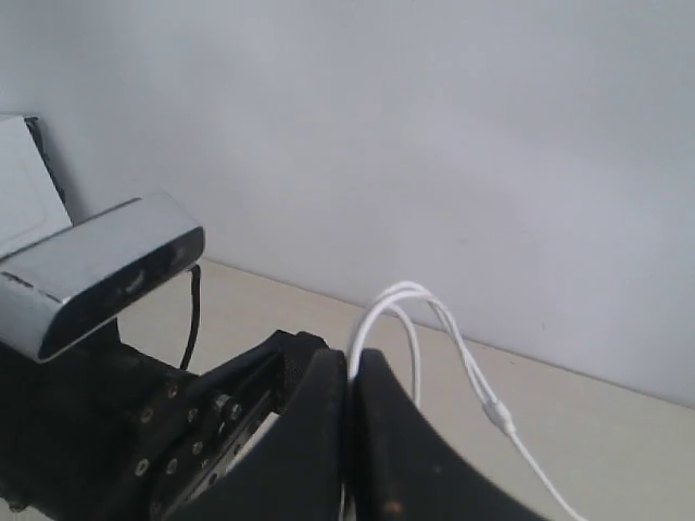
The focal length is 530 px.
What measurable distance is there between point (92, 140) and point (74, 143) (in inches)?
3.25

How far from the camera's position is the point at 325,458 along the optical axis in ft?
0.246

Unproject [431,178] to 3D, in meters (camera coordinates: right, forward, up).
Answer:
(0.089, 0.557, 0.064)

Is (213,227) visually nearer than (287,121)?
No

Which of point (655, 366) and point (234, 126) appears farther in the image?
point (234, 126)

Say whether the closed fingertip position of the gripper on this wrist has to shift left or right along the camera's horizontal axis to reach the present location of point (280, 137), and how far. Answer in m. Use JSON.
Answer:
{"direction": "left", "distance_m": 0.083}

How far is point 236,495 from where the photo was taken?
65 mm

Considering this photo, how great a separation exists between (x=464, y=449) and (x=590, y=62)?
13.49 inches

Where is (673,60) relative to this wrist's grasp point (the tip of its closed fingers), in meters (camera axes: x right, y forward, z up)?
(0.227, 0.257, 0.159)

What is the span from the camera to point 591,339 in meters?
0.526

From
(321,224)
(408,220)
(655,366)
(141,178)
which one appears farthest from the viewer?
(141,178)

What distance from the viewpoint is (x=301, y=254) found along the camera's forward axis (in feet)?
2.476

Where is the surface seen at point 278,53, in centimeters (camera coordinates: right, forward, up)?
(-7.6, 61.0, 21.1)

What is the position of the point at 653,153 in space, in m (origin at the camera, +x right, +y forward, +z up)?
(0.236, 0.415, 0.066)

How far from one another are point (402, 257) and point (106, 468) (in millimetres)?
491

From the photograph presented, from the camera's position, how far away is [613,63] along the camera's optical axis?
404mm

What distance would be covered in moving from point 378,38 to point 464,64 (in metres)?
0.094

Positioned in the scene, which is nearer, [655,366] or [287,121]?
[655,366]

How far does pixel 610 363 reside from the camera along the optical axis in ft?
1.721

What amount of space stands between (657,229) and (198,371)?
0.511 m

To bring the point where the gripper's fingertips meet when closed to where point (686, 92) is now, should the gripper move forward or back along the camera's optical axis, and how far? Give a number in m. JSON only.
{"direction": "forward", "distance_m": 0.260}

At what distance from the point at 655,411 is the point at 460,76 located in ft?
1.160

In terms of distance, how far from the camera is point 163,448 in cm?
18.1

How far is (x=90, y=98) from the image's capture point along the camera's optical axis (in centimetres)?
92.7

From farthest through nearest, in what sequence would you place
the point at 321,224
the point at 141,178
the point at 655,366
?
the point at 141,178 > the point at 321,224 > the point at 655,366

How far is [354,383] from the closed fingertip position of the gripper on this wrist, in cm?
2.1

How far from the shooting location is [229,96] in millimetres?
695
